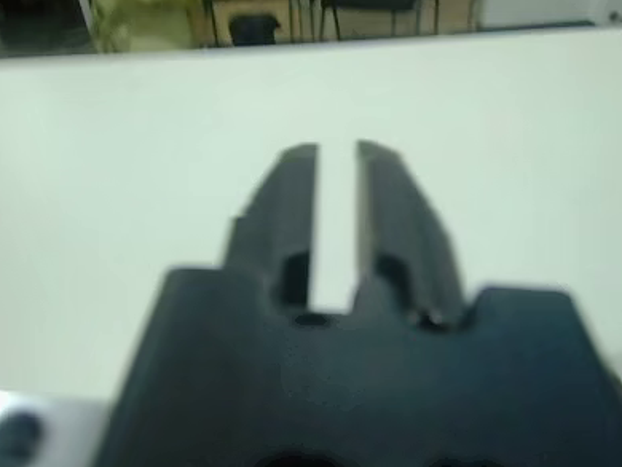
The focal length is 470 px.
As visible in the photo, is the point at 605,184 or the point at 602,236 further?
the point at 605,184

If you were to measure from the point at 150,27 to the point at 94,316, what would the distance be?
2.231 metres

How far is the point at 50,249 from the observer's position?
33.7 centimetres

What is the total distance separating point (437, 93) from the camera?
502 mm

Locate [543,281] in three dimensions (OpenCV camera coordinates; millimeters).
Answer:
(144, 30, 289)

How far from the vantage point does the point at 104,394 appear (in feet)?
0.818

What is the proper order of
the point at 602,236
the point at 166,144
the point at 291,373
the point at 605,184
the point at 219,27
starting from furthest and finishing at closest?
1. the point at 219,27
2. the point at 166,144
3. the point at 605,184
4. the point at 602,236
5. the point at 291,373

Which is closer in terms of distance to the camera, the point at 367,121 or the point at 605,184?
the point at 605,184

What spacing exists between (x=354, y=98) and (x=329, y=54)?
0.138m

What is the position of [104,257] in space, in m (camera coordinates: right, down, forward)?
(-0.138, 0.015, 0.328)

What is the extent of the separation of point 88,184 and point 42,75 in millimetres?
291

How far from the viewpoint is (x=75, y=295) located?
0.303m

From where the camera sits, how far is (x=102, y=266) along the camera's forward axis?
0.320 m

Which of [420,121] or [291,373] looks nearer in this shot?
[291,373]

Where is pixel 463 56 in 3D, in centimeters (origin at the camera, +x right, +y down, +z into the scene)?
(19.7, -22.9, 58.1)

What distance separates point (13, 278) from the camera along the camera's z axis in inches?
12.46

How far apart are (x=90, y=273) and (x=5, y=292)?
4.9 cm

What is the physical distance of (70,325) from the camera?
285mm

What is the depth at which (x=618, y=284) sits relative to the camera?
282mm

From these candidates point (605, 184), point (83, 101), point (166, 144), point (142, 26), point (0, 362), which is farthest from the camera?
point (142, 26)

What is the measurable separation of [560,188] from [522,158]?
0.048 meters

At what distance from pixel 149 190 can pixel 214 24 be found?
249.0cm

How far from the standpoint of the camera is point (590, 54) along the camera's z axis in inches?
22.31
